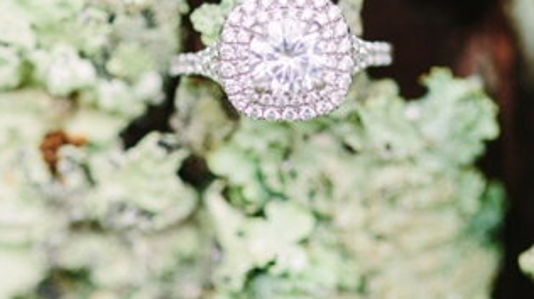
**What is the depth value of the center diamond at (288, 56)?**
134 millimetres

